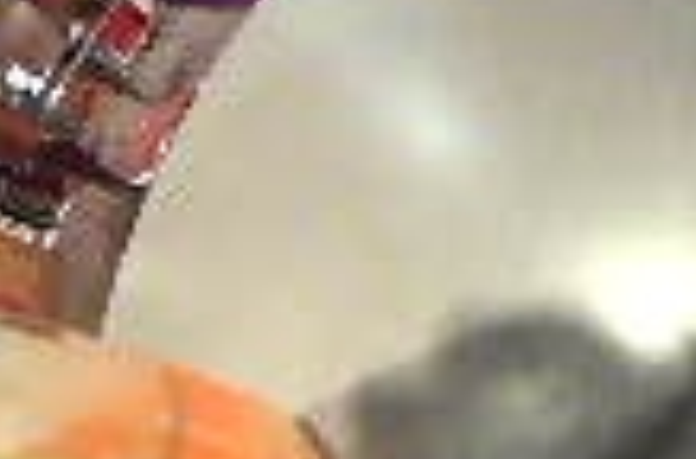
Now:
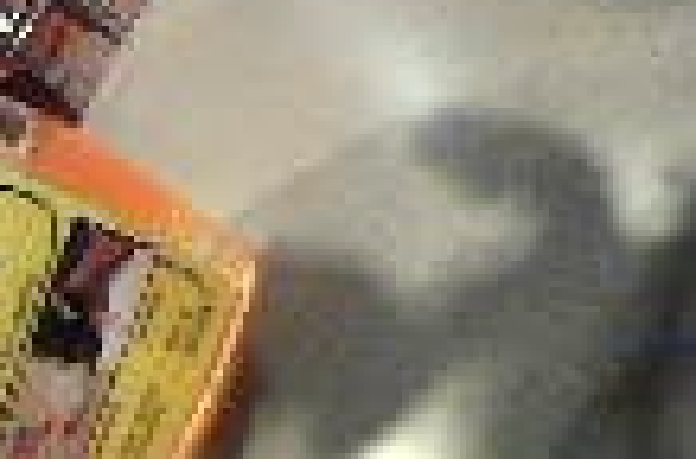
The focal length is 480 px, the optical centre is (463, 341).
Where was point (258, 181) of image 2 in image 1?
[328, 296]
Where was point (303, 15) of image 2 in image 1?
[354, 121]
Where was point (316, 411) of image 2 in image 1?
out of view
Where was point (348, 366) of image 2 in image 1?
out of view
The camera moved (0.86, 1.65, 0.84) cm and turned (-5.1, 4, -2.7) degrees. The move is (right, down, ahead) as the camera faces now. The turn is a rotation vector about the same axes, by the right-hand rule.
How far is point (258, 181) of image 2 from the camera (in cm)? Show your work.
In image 1: (328, 296)
Lens distortion: too large to triangulate
Estimated depth ≈ 11.8 cm
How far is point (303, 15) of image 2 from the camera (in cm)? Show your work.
In image 1: (354, 121)
Lens distortion: too large to triangulate
Estimated depth ≈ 13.3 cm
